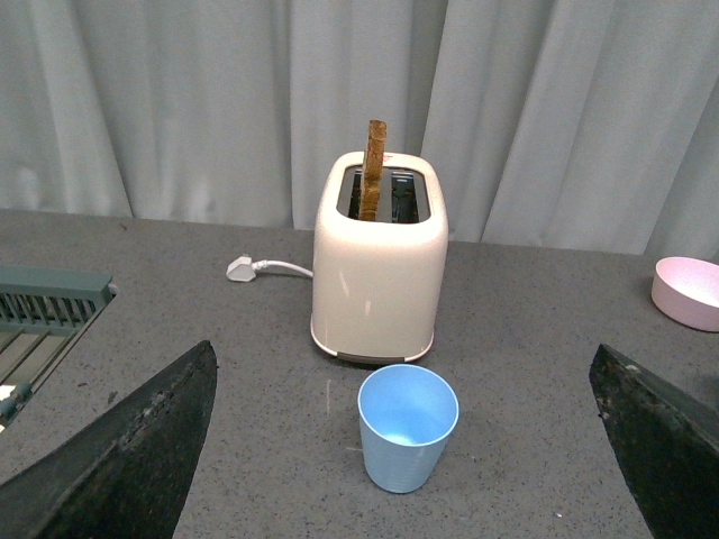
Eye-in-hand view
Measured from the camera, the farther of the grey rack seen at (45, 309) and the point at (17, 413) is the grey rack seen at (45, 309).
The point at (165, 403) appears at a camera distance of 77mm.
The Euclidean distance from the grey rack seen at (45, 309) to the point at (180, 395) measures 639mm.
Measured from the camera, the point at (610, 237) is 703mm away.
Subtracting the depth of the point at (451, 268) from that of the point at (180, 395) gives -579mm.
